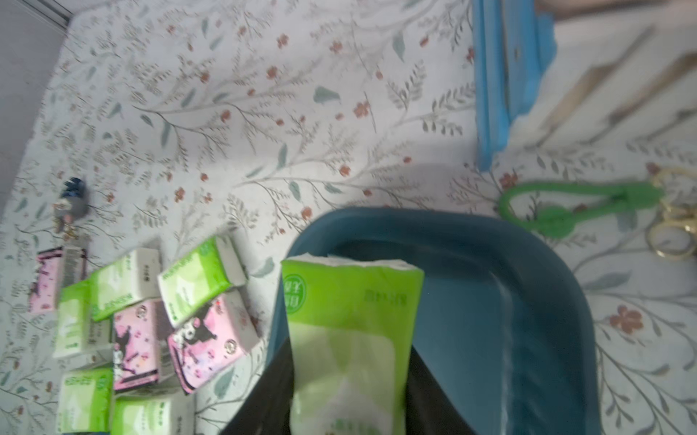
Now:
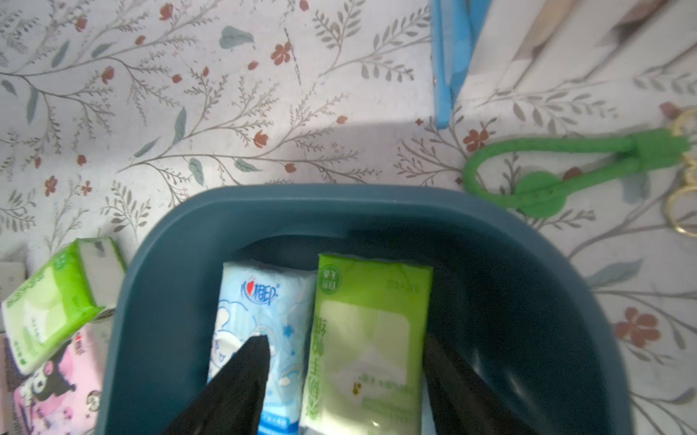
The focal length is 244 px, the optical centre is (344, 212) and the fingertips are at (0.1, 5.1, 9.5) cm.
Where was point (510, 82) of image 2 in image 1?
[535, 141]
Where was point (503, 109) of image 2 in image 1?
[529, 159]
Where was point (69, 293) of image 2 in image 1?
[211, 271]
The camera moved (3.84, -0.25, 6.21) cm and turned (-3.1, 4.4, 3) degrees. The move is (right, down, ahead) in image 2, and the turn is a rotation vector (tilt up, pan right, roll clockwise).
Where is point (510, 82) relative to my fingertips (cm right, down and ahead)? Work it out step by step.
Same point in image 1: (535, 141)
Lens distortion: small, but non-square pixels can throw off triangulation
Depth: about 12.5 cm
Right of the camera: about 8.5 cm
Down from the camera: about -6.2 cm
Offset = (right, down, depth) - fingertips = (8.5, -6.2, 12.5) - (0.1, 5.1, 9.5) = (8.4, -11.3, 3.0) cm
Would the fingertips close on that exact spot? no
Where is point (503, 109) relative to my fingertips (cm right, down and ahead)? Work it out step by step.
Same point in image 1: (529, 159)
Lens distortion: small
Corrected for the turn = (529, 159) rotated by (3.1, -4.4, -3) degrees = (500, 139)
Parallax in y = 139 - 109 = 30 px
Pixels from centre = 139 - 212 = -73 px
Depth = (focal length * move down - pixels from centre * move ahead) / parallax = (244 * (-0.25) - (-73) * 6.21) / 30 = (-61 - (-453.33)) / 30 = 392.33 / 30 = 13.1 cm
Right of the camera: about 8.5 cm
Down from the camera: about -5.2 cm
Offset = (right, down, depth) - fingertips = (8.5, -5.2, 13.1) - (0.1, 5.1, 9.5) = (8.4, -10.3, 3.6) cm
Would the fingertips close on that exact spot? no
